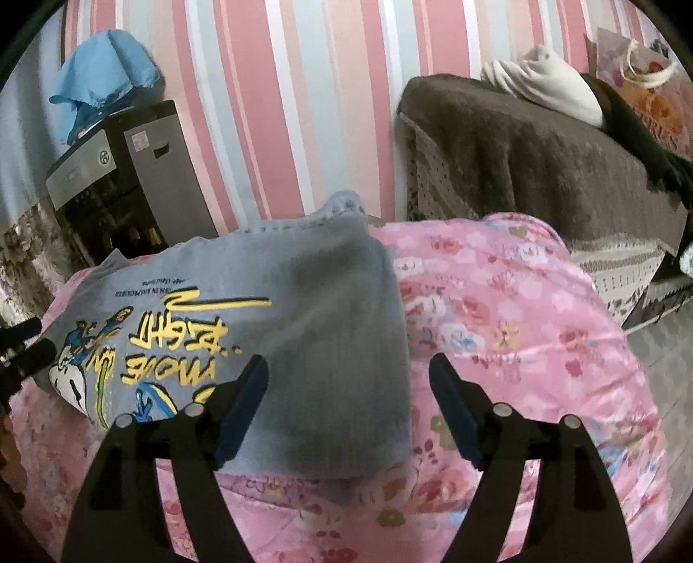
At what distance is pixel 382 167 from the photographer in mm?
723

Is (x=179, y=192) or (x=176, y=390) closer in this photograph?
(x=176, y=390)

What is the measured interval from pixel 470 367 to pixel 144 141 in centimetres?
76.2

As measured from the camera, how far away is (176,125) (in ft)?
1.85

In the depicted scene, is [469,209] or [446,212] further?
[446,212]

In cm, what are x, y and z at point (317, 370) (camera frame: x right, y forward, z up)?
(-1.7, 15.0, -5.0)

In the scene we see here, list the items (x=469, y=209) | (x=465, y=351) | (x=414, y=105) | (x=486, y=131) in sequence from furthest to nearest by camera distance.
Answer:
(x=414, y=105) → (x=469, y=209) → (x=486, y=131) → (x=465, y=351)

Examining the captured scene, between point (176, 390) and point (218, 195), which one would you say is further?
point (218, 195)

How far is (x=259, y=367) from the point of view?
101 millimetres

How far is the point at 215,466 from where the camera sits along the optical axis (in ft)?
0.19

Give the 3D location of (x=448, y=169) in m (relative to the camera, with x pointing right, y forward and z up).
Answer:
(0.165, 0.381, 0.188)

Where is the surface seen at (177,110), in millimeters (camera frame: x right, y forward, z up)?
(-511, 551, 525)

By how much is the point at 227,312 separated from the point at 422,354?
0.15 meters

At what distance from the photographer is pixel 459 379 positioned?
88 mm

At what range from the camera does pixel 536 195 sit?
27.6cm

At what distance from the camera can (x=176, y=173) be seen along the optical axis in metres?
0.60

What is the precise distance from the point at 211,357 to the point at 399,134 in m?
0.72

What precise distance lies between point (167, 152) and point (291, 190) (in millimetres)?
403

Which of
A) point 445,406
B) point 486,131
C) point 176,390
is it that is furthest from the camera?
point 486,131

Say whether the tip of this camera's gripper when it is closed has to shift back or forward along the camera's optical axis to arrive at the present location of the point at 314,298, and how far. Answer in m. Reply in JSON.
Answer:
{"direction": "forward", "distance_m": 0.061}

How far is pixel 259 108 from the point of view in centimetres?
58.8

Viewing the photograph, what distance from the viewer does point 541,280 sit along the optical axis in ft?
0.72

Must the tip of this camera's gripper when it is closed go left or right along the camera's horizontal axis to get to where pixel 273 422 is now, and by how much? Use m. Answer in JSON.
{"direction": "left", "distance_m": 0.042}

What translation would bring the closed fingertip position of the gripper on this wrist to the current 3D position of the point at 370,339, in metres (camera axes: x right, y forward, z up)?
(0.013, 0.031, 0.003)

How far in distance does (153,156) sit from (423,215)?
729 mm

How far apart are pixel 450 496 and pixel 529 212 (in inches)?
13.78

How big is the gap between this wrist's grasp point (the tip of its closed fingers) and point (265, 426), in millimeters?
63
